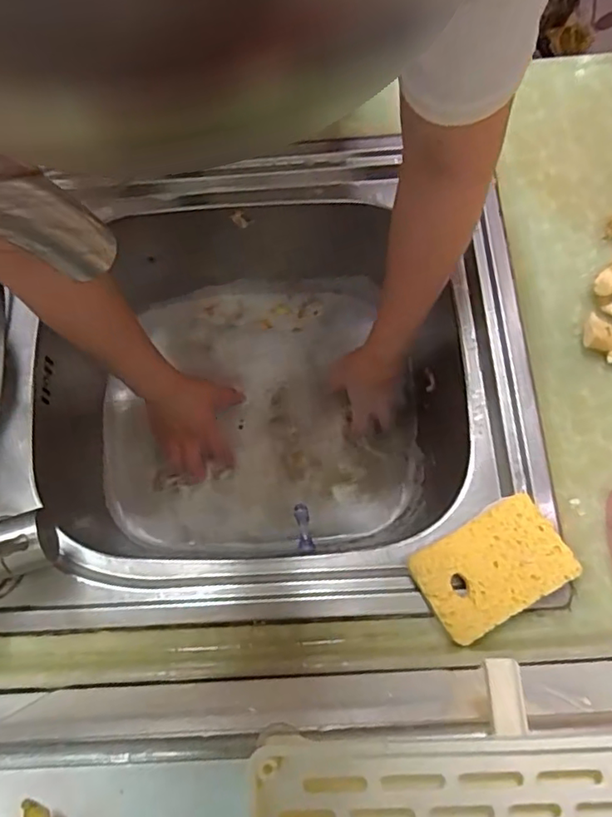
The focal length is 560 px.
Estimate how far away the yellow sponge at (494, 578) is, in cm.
41.0
